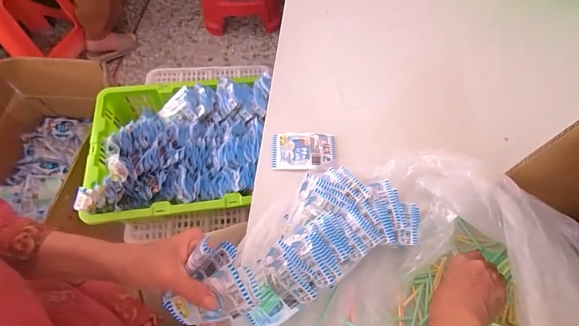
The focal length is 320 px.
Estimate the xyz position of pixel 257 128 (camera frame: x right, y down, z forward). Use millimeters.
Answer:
(-80, -88, 810)

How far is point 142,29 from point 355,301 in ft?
5.390

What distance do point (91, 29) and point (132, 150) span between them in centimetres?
93.0

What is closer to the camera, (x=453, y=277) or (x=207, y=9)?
(x=453, y=277)

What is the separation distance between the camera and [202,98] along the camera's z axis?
81.9cm

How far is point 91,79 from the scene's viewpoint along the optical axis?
3.114 feet

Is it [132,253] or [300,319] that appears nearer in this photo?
[132,253]

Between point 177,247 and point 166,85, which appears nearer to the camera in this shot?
point 177,247

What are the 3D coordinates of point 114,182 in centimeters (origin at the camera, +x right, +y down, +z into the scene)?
(-37.7, 4.2, 69.1)

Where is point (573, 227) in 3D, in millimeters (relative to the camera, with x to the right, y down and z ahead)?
(295, 67, 326)

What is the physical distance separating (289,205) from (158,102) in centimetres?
55.3

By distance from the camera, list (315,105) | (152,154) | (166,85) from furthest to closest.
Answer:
1. (315,105)
2. (166,85)
3. (152,154)

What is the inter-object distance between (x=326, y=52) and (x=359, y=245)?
2.387 feet

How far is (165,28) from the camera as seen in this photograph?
1.600 meters

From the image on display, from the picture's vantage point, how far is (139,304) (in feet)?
1.699

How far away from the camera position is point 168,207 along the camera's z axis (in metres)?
0.689

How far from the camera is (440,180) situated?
0.426 metres

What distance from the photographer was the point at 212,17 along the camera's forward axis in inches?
60.19

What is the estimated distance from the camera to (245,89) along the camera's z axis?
83.4 cm

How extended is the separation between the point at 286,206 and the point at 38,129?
3.559ft

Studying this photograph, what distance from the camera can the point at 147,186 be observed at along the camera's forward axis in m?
0.704

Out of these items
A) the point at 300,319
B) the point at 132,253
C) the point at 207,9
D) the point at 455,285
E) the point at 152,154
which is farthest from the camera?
the point at 207,9

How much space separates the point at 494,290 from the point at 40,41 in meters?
1.971
